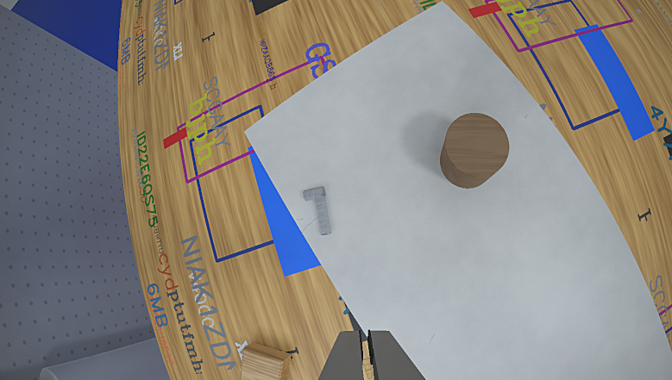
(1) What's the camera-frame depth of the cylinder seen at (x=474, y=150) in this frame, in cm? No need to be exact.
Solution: 18
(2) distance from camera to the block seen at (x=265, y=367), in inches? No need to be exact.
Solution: 9
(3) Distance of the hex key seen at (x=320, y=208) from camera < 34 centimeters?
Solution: Yes.
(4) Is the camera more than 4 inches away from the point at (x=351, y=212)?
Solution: Yes.
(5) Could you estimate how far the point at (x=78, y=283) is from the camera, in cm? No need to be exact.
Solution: 46
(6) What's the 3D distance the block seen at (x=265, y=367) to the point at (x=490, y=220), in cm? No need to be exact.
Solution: 19
